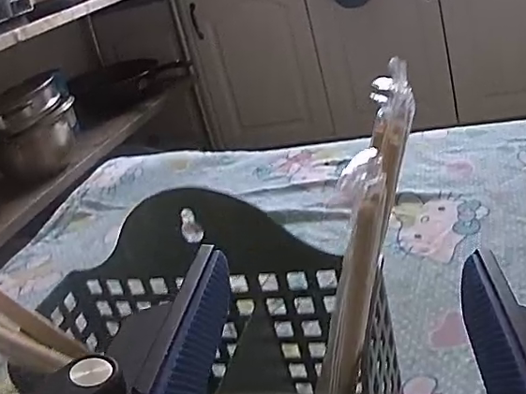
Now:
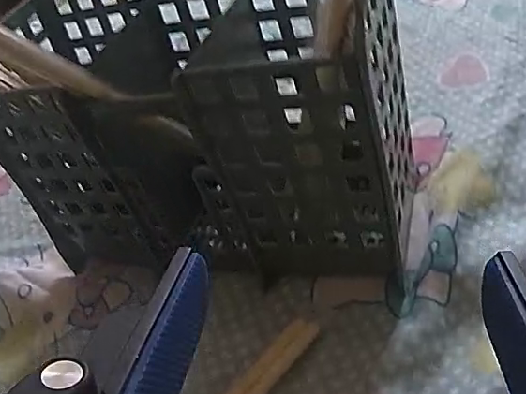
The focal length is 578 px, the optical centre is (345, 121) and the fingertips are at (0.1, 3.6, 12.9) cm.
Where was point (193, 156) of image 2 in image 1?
out of view
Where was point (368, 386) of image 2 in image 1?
out of view
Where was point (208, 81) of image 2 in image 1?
out of view
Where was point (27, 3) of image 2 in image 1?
[59, 273]
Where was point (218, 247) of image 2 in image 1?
out of view
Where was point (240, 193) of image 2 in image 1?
out of view
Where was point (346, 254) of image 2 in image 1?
out of view
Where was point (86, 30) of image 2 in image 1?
[117, 310]
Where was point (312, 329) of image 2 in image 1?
out of view
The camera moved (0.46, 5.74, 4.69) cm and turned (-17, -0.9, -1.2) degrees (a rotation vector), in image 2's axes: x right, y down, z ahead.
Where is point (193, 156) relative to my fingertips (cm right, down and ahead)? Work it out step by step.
In image 1: out of view, so can't triangulate
Depth ≈ 20.7 cm
Right of the camera ≈ -5.6 cm
Down from the camera ≈ 1.3 cm
From the fingertips = (right, down, depth) - fingertips = (-5.6, 1.3, 20.7) - (0.1, 3.6, 12.9) = (-5.7, -2.3, 7.8) cm
Would closing now pinch that exact spot? no
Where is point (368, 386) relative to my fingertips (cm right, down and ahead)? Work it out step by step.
In image 1: out of view, so can't triangulate
Depth ≈ 19.1 cm
Right of the camera ≈ 0.8 cm
Down from the camera ≈ 9.5 cm
From the fingertips = (right, down, depth) - fingertips = (0.8, 9.5, 19.1) - (0.1, 3.6, 12.9) = (0.7, 5.9, 6.2) cm
Would closing now pinch that exact spot? no
